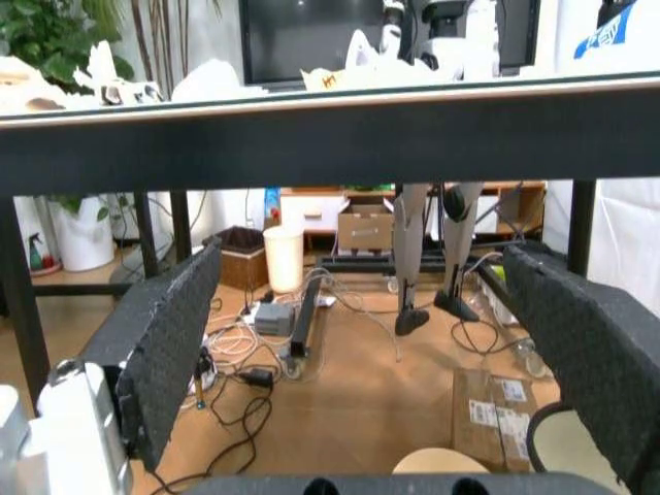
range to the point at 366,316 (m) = 1.81
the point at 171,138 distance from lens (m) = 0.24
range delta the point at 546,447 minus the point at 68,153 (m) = 0.26
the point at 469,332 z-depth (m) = 1.63
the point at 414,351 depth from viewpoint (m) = 1.53
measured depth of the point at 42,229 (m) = 2.57
